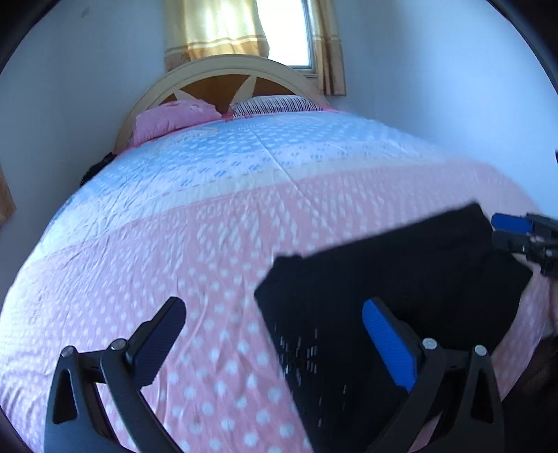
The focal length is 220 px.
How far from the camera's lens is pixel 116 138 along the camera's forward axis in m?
1.30

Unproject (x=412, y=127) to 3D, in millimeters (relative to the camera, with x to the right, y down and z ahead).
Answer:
(1224, -968, 1386)

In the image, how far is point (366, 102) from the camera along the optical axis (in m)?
1.66

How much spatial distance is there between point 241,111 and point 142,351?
58.88 inches

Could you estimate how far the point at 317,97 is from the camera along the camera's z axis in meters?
1.52

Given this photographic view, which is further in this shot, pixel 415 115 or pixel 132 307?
pixel 415 115

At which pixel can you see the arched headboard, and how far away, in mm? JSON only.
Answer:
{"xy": [223, 74], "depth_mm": 1250}

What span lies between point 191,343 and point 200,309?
0.04 m

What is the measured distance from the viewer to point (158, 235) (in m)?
0.28

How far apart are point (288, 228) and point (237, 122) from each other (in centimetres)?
94.8

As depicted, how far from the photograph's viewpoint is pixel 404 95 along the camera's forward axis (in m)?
1.30

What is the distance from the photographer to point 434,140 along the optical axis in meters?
1.21

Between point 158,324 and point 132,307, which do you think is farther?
point 132,307

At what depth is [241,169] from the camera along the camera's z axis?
1.416 feet

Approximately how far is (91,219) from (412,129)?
2142mm

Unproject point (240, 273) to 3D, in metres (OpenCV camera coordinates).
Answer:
(-0.032, 0.036, 0.213)

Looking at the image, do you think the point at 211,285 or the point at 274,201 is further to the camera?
the point at 274,201

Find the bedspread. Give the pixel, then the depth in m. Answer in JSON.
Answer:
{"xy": [209, 244], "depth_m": 0.254}

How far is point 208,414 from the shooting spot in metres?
0.11
